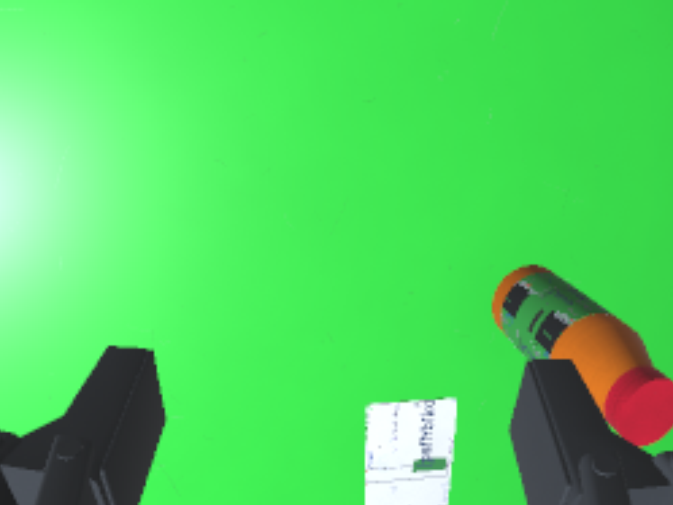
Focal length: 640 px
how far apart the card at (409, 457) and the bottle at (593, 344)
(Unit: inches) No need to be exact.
roughly 6 in
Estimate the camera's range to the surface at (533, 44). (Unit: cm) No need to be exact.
roughly 31 cm
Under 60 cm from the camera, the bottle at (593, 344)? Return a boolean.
true
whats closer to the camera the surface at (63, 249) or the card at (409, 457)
the surface at (63, 249)
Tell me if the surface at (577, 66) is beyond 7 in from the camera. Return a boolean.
true
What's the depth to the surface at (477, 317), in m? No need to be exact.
roughly 0.35 m
